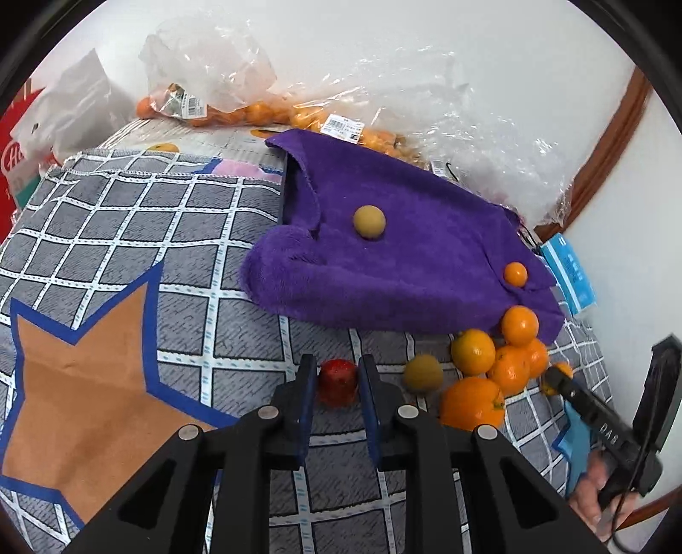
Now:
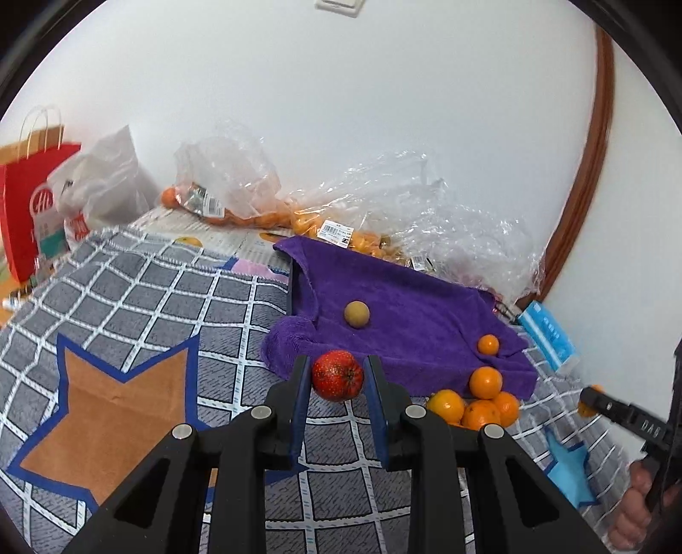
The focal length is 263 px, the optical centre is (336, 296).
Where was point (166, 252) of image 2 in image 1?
[133, 166]
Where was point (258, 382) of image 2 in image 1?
[236, 321]
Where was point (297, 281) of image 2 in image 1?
[293, 179]
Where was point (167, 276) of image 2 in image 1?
[132, 193]
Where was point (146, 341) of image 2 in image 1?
[100, 281]
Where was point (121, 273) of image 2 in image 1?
[80, 202]
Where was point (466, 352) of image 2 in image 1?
[491, 279]
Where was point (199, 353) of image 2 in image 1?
[160, 287]
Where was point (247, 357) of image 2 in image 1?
[223, 286]
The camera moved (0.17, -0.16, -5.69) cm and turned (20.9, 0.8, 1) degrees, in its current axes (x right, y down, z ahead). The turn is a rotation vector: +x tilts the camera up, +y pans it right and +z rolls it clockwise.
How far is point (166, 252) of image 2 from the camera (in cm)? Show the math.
In image 1: (133, 166)
Lens distortion: too large to triangulate
Estimated depth ≈ 25.5 cm
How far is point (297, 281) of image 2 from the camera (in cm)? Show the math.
In image 1: (293, 179)
Lens distortion: too large to triangulate
Estimated depth ≈ 27.0 cm
